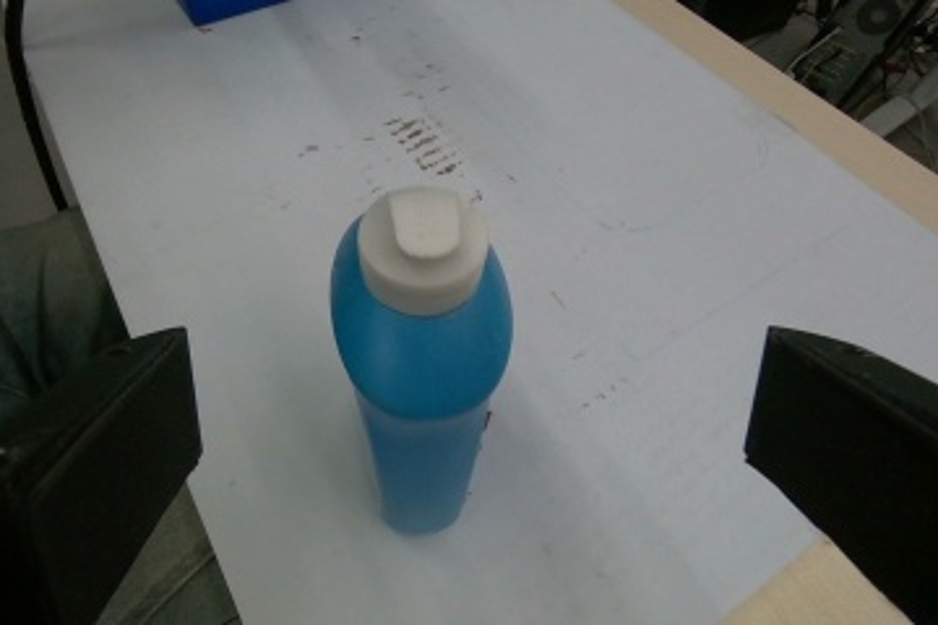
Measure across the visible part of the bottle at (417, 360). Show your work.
True size ≈ 4.5 cm
Edge pixels: (351, 378), (512, 335)
Size in the image = √((512 - 351)² + (378 - 335)²) = 167 px
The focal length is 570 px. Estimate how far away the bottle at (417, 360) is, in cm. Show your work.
Distance = focal length × true size / size in the image = 570 × 4.5 / 167 = 15.4 cm
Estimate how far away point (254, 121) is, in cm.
44.0
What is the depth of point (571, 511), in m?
0.287
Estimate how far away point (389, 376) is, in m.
0.146
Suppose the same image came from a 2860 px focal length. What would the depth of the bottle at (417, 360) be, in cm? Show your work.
Distance = focal length × true size / size in the image = 2860 × 4.5 / 167 = 77.1 cm
